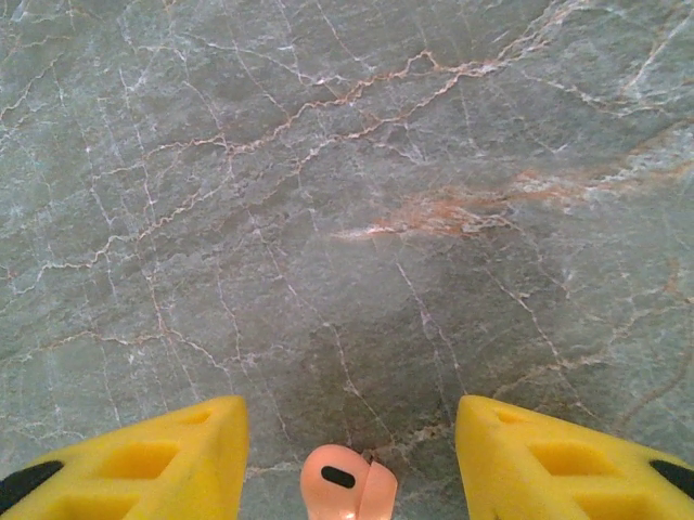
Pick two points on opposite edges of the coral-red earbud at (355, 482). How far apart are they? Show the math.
True size ≈ 2.2 cm
Edges: (300, 482), (396, 482)
Size in pixels = 396 - 300 = 96 px
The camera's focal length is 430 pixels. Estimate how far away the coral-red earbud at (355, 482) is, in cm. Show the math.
Depth = focal length · true size / size in pixels = 430 · 2.2 / 96 = 9.9 cm
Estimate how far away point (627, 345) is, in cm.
8.4
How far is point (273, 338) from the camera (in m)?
0.107
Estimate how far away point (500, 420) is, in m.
0.077
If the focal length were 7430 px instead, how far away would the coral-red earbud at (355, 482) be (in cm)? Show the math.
Depth = focal length · true size / size in pixels = 7430 · 2.2 / 96 = 170.3 cm
